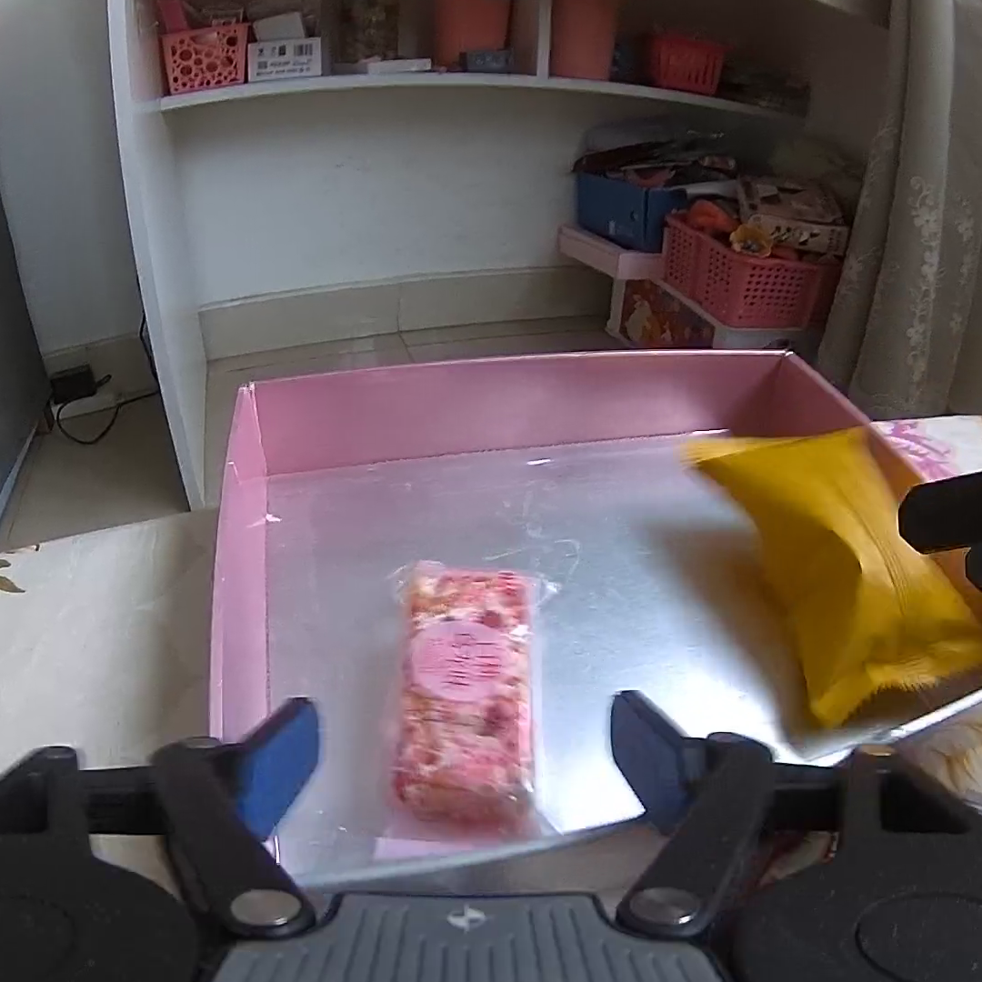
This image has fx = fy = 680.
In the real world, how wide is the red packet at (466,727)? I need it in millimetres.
approx. 33 mm
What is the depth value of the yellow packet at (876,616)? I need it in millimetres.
approx. 178 mm
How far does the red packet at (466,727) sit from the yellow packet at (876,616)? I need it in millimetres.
approx. 128 mm
